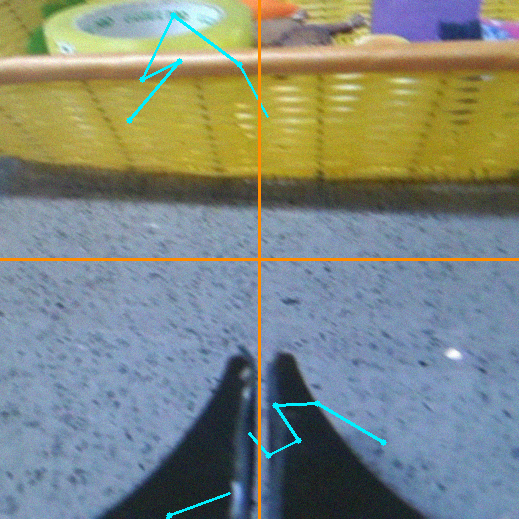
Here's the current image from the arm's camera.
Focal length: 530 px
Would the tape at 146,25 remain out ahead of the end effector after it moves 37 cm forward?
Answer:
No.
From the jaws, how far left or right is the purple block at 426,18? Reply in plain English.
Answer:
For the purple block at 426,18: 10.1 cm right.
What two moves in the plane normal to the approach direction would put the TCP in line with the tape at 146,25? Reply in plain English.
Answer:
Move the gripper 6.4 cm left and 8.4 cm up.
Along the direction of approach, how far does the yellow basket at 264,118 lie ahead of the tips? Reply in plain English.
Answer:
Approximately 11.7 cm.
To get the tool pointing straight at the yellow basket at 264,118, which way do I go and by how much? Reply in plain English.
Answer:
Move 0.4 cm right and 4.5 cm up.
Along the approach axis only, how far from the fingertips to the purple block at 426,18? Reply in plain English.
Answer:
23.4 cm in the pointing direction.
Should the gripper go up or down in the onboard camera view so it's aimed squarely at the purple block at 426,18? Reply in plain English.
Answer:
Looks like up.
